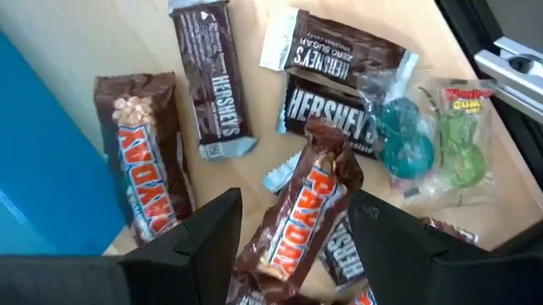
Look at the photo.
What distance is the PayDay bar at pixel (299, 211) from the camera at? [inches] 5.3in
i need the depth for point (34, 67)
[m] 0.146m
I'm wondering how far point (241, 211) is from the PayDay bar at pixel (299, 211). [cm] 4.5cm
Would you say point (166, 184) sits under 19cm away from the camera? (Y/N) Y
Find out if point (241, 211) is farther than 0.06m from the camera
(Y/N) Y
